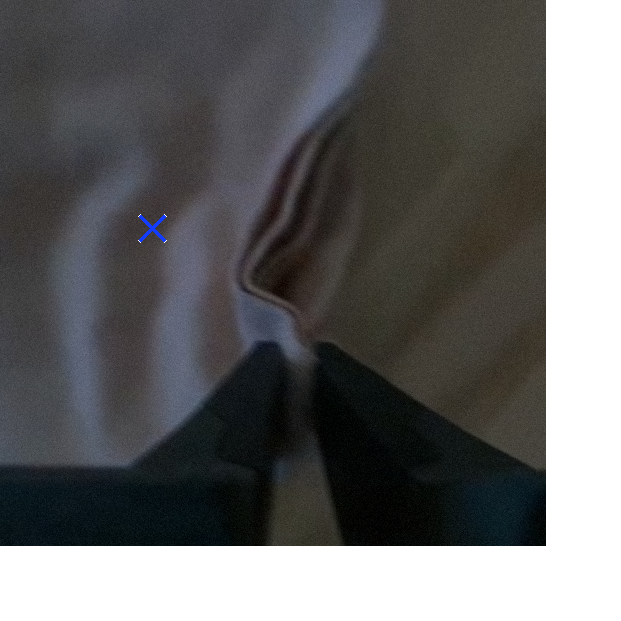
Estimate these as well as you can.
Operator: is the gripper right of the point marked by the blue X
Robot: yes
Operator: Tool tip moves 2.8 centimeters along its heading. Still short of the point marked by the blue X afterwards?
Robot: yes
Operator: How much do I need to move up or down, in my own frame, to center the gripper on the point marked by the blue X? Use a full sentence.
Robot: In the eye-in-hand camera, the up/down gap between the gripper's aim and the point marked by the blue X is 2.0 centimeters up.
